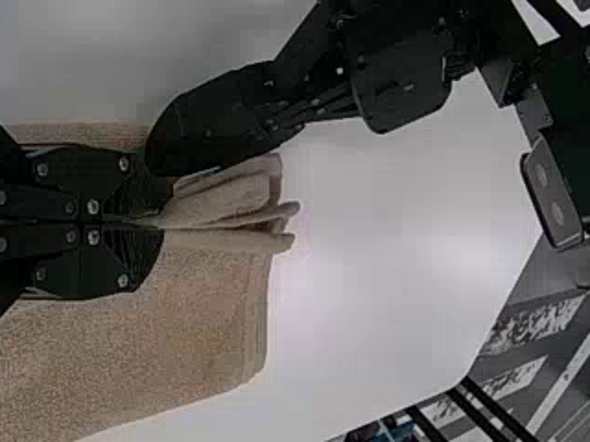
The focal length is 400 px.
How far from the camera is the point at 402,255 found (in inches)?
17.39

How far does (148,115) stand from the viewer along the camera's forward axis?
0.805ft

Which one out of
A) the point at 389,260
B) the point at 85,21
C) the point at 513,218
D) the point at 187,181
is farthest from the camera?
the point at 513,218

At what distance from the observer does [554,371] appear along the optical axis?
14.033ft

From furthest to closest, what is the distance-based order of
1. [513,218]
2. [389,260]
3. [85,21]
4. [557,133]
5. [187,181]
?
[513,218] > [389,260] > [187,181] > [85,21] > [557,133]

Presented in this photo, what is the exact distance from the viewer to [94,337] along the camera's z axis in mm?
266

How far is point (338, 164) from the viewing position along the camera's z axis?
33.7 centimetres

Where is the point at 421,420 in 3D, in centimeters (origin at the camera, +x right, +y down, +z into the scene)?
(61.2, 97.1, 193.0)

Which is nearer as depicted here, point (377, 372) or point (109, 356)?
point (109, 356)

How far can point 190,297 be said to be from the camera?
29.3cm

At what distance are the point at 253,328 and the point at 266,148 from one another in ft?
0.512

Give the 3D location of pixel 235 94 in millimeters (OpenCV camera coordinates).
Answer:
(-31, -65, 206)

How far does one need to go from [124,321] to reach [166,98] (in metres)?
0.152

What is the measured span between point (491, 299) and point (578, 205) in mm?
516

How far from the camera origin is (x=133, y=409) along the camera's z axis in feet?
0.945

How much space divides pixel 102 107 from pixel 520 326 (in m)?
3.607

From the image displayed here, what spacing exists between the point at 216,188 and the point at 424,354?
45.8 centimetres

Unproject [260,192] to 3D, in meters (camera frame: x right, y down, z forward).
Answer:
(-0.023, -0.019, 0.269)

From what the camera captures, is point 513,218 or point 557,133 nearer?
point 557,133

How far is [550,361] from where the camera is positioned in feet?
13.260

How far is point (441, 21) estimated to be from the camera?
156 millimetres

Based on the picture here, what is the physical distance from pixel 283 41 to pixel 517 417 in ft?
17.487
